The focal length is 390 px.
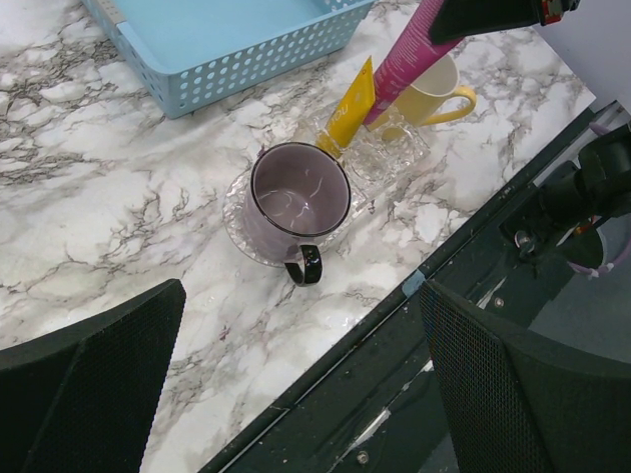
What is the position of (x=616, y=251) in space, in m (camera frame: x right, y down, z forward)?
(0.440, 0.022, 0.563)

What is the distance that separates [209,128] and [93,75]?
0.128 metres

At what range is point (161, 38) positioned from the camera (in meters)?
0.444

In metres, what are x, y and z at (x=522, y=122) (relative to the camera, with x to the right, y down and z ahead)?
(0.317, -0.175, 0.596)

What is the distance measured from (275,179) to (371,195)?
0.417 feet

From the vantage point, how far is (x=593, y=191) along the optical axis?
0.444m

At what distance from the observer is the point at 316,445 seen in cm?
35.2

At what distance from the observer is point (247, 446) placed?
33.7 centimetres

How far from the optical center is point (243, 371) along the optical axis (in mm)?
355

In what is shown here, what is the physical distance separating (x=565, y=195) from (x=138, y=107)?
0.519 metres

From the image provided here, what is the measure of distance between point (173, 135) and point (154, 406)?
0.344m

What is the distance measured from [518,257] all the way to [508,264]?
21 millimetres

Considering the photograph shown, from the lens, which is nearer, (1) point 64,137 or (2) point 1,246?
(2) point 1,246

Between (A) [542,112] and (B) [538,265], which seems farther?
(A) [542,112]

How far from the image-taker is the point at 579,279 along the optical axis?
0.520 m

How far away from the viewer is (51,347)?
0.084 meters

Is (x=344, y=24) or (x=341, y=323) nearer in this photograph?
(x=341, y=323)

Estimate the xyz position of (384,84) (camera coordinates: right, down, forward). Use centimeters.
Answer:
(6.0, -13.3, 34.2)

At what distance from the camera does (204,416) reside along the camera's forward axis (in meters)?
0.334

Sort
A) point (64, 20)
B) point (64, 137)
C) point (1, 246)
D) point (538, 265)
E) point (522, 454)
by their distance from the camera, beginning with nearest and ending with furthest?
point (522, 454) → point (1, 246) → point (64, 137) → point (64, 20) → point (538, 265)

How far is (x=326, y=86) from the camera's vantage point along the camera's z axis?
1.636 ft

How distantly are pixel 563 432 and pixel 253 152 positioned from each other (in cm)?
40.7

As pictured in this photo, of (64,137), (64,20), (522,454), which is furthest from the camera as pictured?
(64,20)
